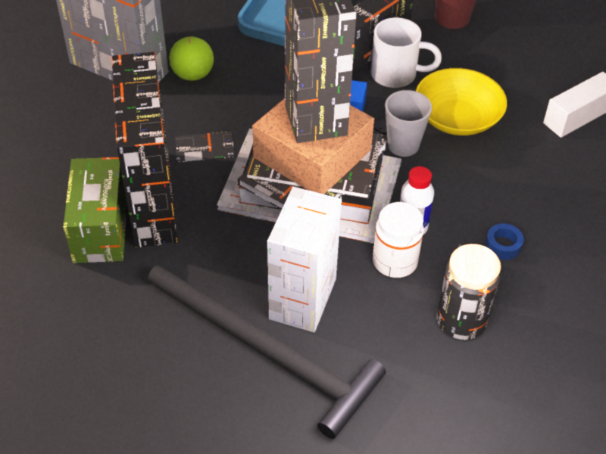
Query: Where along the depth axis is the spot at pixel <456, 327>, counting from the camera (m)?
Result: 1.25
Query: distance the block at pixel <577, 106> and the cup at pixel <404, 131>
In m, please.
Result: 0.27
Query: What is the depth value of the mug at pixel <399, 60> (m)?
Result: 1.54
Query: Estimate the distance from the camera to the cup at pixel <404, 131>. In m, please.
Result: 1.43
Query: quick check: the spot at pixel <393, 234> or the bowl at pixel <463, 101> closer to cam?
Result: spot at pixel <393, 234>
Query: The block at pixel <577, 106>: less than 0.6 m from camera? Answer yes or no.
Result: no
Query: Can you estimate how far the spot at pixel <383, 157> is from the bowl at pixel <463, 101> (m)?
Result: 0.19
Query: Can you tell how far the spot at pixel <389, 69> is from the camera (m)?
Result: 1.55
